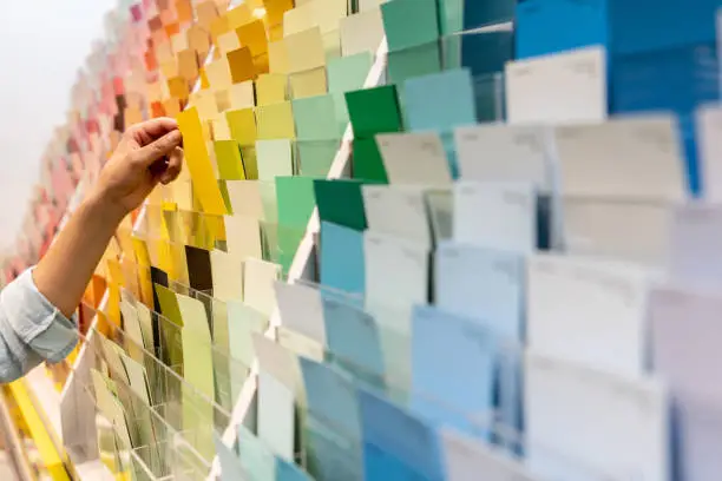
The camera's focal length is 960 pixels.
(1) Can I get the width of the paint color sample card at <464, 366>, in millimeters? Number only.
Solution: 61
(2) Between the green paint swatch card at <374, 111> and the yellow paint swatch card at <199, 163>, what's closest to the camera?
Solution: green paint swatch card
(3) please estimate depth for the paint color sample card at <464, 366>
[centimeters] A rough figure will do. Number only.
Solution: 67
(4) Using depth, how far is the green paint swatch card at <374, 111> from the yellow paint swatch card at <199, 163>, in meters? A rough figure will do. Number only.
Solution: 0.39
